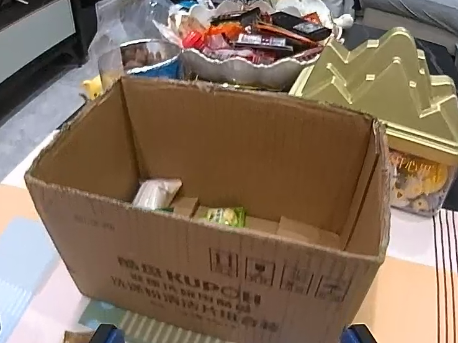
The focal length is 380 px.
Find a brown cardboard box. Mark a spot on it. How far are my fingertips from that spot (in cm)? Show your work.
Where the fingertips would meet: pixel (235, 331), depth: about 12.9 cm
Brown cardboard box: pixel (287, 158), depth: about 33.5 cm
Ahead = object depth - fingertip depth = 33.5 - 12.9 = 20.6 cm
Right of the fingertips: about 4.8 cm
Down from the fingertips: about -9.6 cm
Distance = sqrt(ahead^2 + right^2 + down^2) = sqrt(20.6^2 + 4.8^2 + (-9.6)^2) = 23.2 cm
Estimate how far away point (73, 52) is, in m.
1.589
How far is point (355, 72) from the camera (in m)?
0.363
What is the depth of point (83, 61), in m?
1.673
